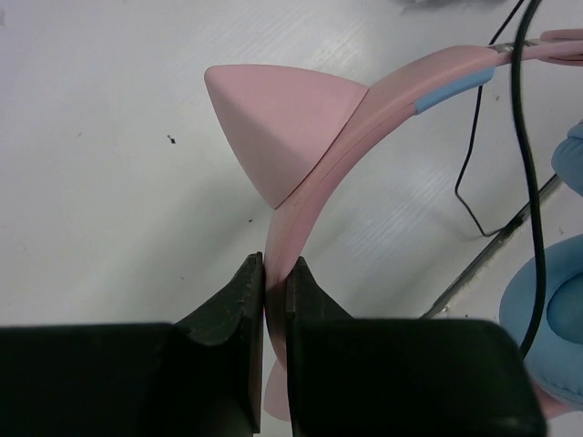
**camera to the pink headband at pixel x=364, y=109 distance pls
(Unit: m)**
0.103m or so.

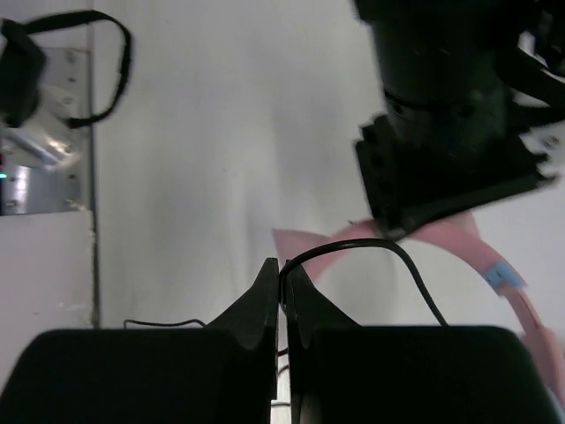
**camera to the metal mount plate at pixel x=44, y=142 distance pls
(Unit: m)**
0.369m or so.

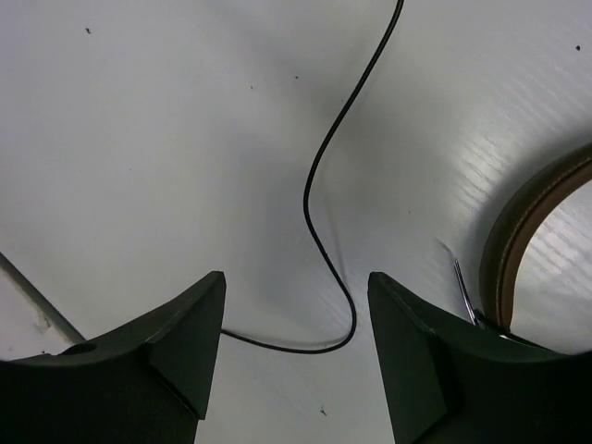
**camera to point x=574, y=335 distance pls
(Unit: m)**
0.185m or so.

